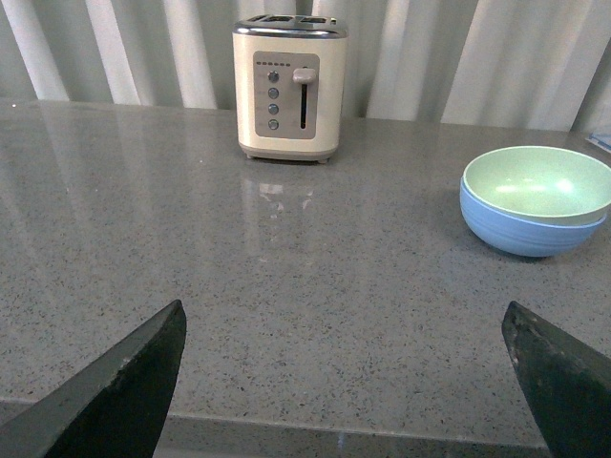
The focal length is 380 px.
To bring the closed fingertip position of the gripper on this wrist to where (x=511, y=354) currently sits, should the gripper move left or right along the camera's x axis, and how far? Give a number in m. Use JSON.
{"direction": "right", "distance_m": 0.044}

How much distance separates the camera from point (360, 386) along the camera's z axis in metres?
0.25

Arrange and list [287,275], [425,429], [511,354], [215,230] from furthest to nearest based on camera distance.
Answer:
[215,230] → [287,275] → [425,429] → [511,354]

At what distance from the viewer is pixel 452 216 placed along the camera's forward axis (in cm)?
44.8

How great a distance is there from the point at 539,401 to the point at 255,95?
48.5cm

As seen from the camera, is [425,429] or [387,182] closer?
[425,429]

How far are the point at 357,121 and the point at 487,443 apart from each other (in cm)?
65.0

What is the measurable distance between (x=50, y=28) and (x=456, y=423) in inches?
38.00

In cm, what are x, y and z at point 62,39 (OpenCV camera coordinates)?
(-49.8, -40.1, 77.5)

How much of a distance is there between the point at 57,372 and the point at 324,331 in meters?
0.19

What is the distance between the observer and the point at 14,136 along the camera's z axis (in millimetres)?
638

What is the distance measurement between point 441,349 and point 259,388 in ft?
0.45

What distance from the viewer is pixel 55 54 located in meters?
0.79

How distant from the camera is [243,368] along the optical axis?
261 millimetres

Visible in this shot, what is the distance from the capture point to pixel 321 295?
12.85 inches

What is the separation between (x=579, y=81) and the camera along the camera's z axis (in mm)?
721

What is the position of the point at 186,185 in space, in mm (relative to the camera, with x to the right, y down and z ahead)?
(-155, -64, 497)

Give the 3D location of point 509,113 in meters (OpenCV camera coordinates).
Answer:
(0.415, -0.248, 0.769)

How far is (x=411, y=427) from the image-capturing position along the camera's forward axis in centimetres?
23.0

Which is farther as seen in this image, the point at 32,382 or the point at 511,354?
the point at 32,382

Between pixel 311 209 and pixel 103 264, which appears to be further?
pixel 311 209

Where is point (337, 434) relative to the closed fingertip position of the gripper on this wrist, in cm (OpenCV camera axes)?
(1.0, 9.9, 12.6)

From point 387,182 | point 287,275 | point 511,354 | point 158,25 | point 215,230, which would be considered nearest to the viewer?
point 511,354

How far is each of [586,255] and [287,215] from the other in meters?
0.32

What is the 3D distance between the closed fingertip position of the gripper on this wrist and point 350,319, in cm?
20.9

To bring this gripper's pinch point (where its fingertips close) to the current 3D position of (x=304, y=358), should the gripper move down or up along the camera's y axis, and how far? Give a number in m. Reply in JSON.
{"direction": "down", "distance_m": 0.066}

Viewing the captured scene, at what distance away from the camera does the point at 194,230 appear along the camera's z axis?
1.328ft
